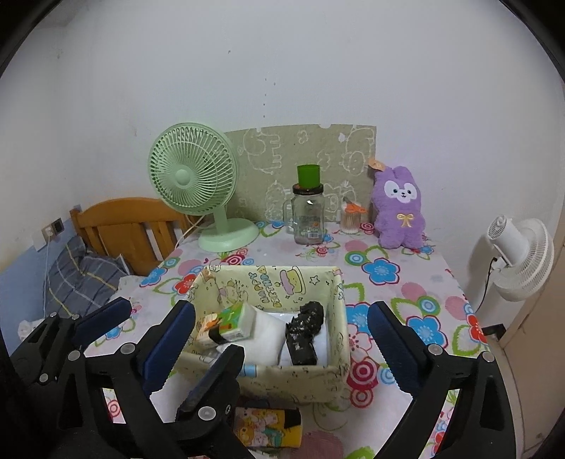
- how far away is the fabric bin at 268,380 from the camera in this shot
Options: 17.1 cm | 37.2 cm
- 17.1 cm
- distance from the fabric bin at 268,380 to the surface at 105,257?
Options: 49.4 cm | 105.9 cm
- 105.9 cm
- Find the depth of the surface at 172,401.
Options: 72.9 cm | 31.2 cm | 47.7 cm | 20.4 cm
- 20.4 cm
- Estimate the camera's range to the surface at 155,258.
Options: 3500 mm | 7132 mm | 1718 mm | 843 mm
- 843 mm
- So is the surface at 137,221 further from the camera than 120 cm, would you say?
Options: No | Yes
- No
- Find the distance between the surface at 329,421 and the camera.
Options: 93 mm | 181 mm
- 181 mm
